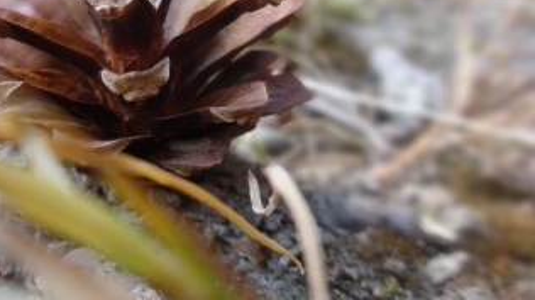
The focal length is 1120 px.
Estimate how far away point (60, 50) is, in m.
0.150
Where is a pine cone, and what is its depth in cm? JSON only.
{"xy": [137, 43], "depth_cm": 14.9}
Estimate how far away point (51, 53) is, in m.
0.151
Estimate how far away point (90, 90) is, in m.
0.152
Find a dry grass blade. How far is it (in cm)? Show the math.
Position in the image: (170, 183)
Endpoints: (55, 143), (302, 265)
Apparent size = √((302 - 55)² + (265 - 143)²) = 275 px
Physical size ≈ 3.3 cm
Depth = focal length × physical size / apparent size = 1120 × 3.3 / 275 = 13.4 cm
